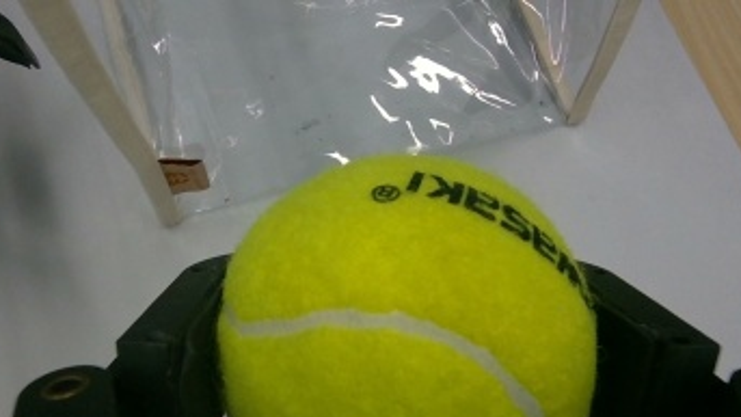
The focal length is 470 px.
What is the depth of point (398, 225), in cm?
6.6
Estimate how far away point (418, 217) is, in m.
0.067
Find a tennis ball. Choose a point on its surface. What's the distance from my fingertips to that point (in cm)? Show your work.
Where the fingertips would meet: pixel (390, 286), depth ≈ 11.2 cm
Tennis ball: pixel (407, 327), depth ≈ 6.0 cm
Ahead = object depth − fingertip depth = 6.0 − 11.2 = -5.2 cm
Right of the fingertips ≈ -0.2 cm
Down from the fingertips ≈ 0.2 cm
Straight-line distance = √(ahead² + right² + down²) = √((-5.2)² + (-0.2)² + 0.2²) = 5.2 cm
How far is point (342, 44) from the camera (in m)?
0.284
